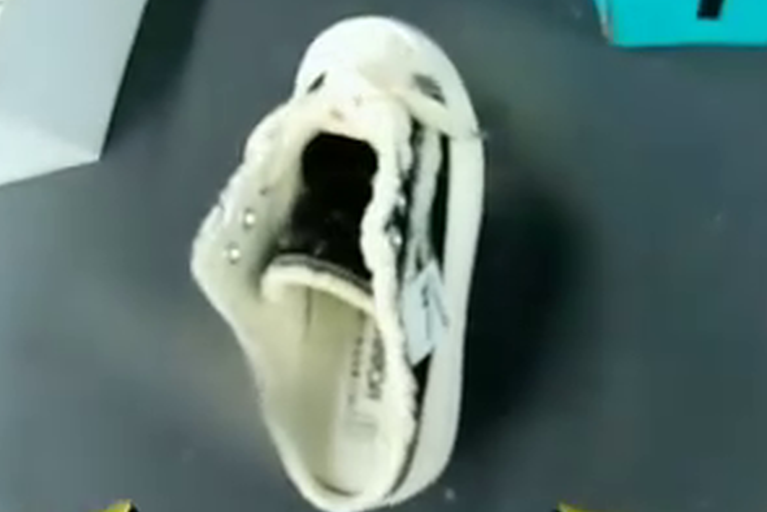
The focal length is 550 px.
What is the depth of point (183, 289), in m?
0.361
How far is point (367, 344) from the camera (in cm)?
27.0
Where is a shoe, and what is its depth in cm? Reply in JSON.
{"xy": [334, 253], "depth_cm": 24.3}
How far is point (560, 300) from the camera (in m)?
0.257
